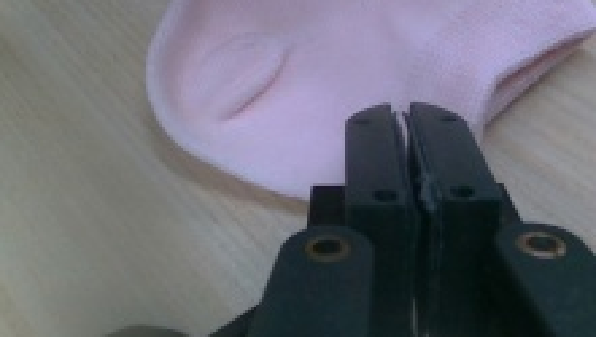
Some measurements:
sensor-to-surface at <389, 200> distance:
7.1 cm
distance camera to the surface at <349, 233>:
6.9 cm
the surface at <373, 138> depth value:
8.4 cm
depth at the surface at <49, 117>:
13.9 cm
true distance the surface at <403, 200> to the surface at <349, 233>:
0.8 cm
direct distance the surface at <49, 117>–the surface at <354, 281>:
10.2 cm
